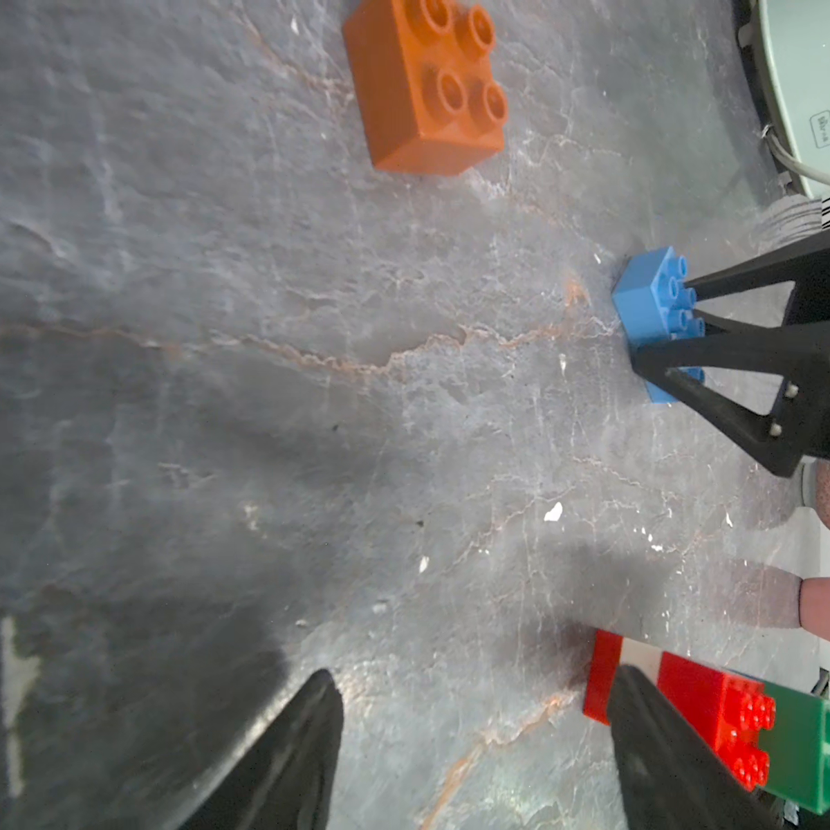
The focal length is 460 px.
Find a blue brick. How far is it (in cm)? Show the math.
Location: (655, 303)
Edge pixels: (643, 254), (665, 340)
Size in the image = sqrt((665 - 643)^2 + (340 - 254)^2) = 89 px
Actual size: about 3.8 cm
Distance = focal length * actual size / size in the image = 460 * 3.8 / 89 = 19.6 cm
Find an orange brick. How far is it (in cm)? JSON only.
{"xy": [434, 108], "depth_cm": 10.7}
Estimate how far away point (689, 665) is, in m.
0.14
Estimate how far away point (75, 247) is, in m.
0.08
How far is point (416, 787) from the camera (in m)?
0.13
